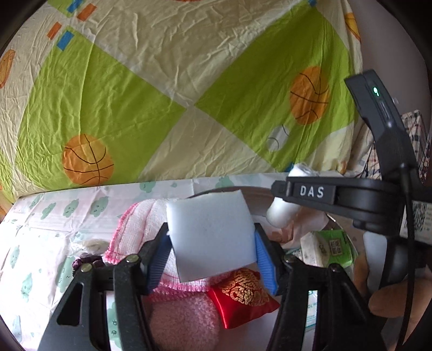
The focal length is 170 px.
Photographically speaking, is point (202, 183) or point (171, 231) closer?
point (171, 231)

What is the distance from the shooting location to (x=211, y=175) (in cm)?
41.2

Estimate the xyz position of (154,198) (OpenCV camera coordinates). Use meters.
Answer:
(-0.120, 0.029, 0.334)

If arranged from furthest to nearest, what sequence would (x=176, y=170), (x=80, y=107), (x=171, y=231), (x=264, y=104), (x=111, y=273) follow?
(x=176, y=170) > (x=264, y=104) > (x=80, y=107) > (x=171, y=231) > (x=111, y=273)

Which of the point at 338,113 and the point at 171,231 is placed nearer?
the point at 171,231

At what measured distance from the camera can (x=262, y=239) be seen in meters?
0.092

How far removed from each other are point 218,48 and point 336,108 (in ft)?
1.166

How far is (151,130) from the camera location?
0.993ft

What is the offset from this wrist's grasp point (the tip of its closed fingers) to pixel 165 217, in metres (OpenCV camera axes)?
(-0.047, -0.001, 0.034)

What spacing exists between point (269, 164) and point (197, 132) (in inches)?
8.10

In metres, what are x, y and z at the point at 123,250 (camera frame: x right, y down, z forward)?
(-0.084, 0.063, 0.135)

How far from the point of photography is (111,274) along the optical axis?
0.204 feet

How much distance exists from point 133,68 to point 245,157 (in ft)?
1.041

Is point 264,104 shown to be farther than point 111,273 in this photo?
Yes

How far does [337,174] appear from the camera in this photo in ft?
1.402

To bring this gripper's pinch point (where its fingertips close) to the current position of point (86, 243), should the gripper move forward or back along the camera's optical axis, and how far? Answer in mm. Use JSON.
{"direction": "forward", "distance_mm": 40}

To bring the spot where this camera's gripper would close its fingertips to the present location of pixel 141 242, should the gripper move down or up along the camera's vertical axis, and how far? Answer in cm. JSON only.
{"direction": "down", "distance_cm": 2.2}

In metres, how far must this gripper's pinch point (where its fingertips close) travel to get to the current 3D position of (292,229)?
0.140

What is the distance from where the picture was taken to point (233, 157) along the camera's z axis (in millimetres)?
391

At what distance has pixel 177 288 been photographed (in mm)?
127

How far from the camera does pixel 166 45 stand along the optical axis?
20.6cm

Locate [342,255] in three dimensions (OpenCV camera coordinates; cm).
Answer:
(15.3, 8.3, 13.4)

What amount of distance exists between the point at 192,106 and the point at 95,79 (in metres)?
0.206

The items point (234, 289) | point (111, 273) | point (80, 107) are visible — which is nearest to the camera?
point (111, 273)

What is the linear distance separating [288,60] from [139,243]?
43.2cm

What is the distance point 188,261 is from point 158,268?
0.020 m

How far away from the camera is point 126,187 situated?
1.177ft
